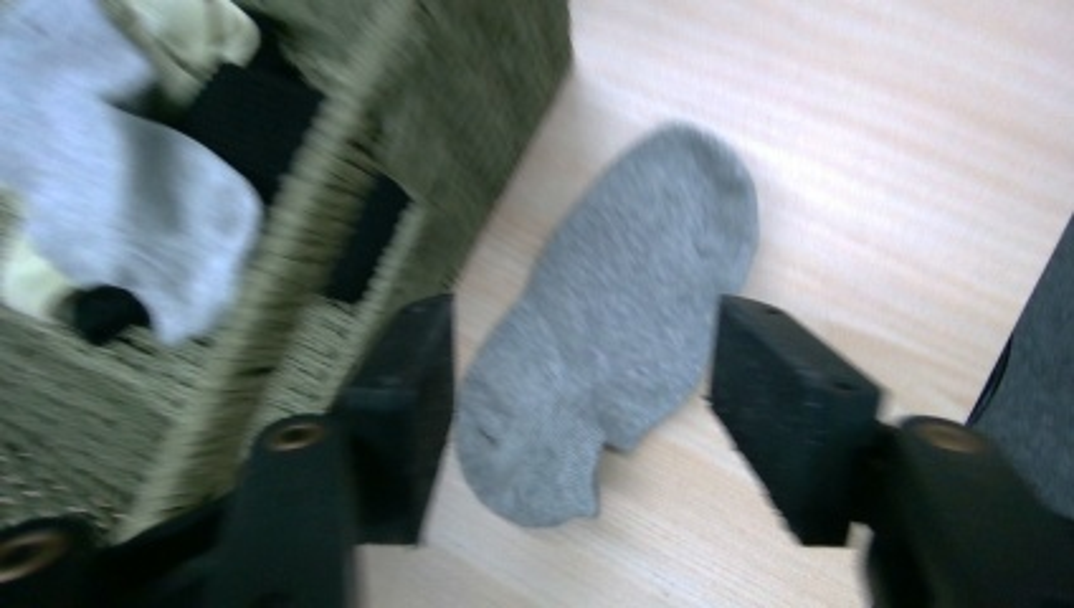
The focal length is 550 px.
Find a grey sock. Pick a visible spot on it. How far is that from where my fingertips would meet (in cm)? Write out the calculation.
Where the fingertips would meet: pixel (579, 346), depth ≈ 11.2 cm
Grey sock: pixel (621, 343), depth ≈ 20.1 cm
Ahead = object depth − fingertip depth = 20.1 − 11.2 = 8.9 cm
Right of the fingertips ≈ 2.3 cm
Down from the fingertips ≈ 0.6 cm
Straight-line distance = √(ahead² + right² + down²) = √(8.9² + 2.3² + 0.6²) = 9.2 cm
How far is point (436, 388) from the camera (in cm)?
8.7
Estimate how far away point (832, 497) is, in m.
0.073
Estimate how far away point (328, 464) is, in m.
0.063
